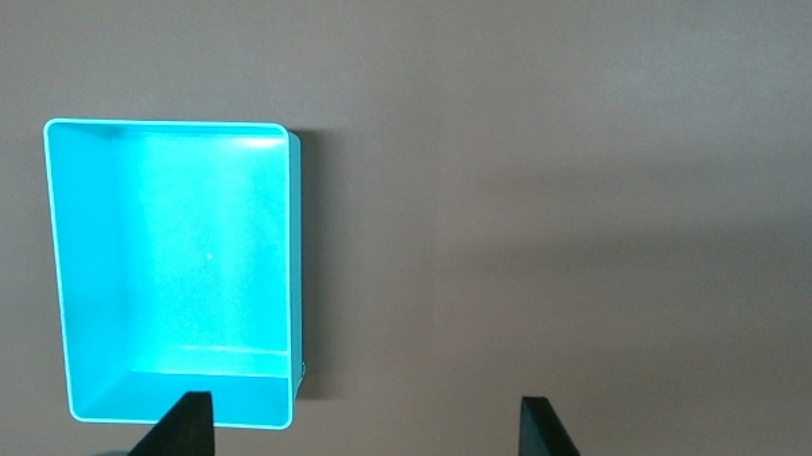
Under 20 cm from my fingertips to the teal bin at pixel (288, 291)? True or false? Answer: false
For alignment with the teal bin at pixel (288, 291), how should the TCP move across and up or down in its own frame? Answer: 10.6 cm to the left and 3.5 cm down
